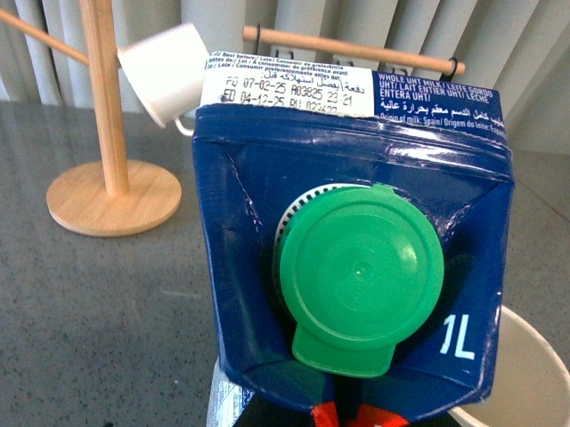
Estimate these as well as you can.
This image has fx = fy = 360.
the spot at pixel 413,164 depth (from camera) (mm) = 78
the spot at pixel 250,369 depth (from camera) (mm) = 65
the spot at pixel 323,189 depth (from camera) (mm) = 76
